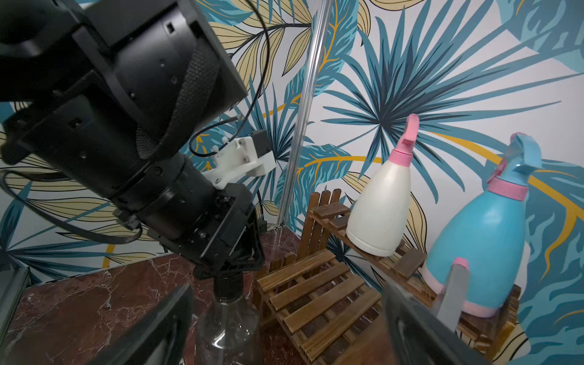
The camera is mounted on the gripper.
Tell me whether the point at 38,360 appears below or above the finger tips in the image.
In the image, the point at 38,360 is below the finger tips.
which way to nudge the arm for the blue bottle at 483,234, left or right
Right!
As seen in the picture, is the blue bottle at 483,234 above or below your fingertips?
The blue bottle at 483,234 appears above the fingertips in the picture.
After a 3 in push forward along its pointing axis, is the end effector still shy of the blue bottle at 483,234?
yes
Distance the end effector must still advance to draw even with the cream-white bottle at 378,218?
Approximately 18.7 cm.
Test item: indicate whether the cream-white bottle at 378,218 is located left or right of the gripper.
The answer is right.
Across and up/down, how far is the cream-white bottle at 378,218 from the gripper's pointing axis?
It's 13.3 cm right and 9.7 cm down in the gripper's frame.
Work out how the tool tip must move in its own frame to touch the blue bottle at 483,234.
The TCP reaches the blue bottle at 483,234 after a tool-frame translation of 22.4 cm right, 7.0 cm down and 12.3 cm forward.
